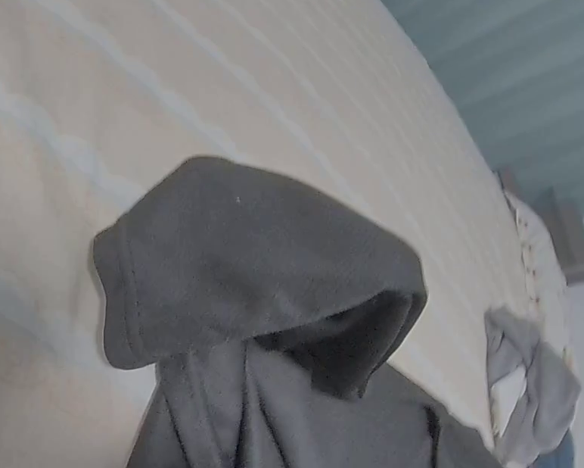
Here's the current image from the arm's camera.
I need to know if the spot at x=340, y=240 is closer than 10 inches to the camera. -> yep
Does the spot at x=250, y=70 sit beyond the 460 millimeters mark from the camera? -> nope
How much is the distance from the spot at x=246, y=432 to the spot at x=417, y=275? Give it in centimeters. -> 9.5 centimeters
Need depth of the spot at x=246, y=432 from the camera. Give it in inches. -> 6.1 inches
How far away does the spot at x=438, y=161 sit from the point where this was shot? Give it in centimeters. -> 67.9 centimeters
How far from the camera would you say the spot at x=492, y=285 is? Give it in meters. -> 0.740 meters
